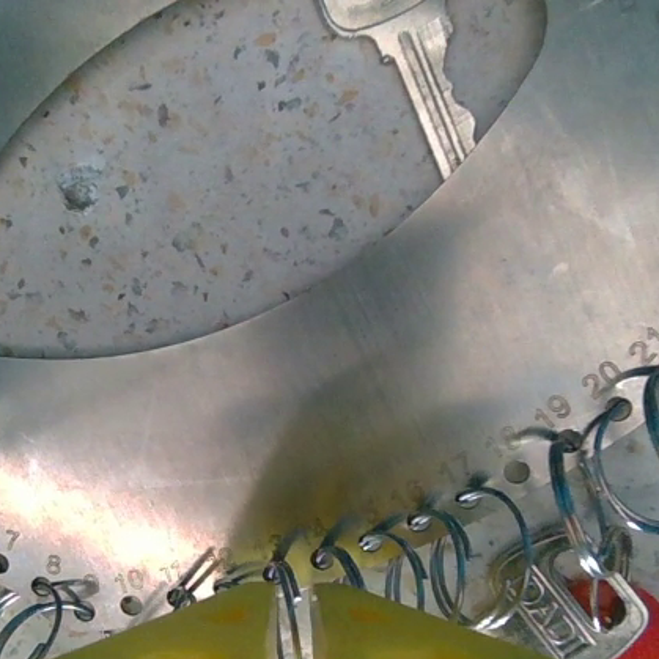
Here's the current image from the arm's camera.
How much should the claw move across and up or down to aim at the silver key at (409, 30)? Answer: Just 1.9 cm right and 8.0 cm up.
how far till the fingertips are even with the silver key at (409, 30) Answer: Approximately 4.8 cm.
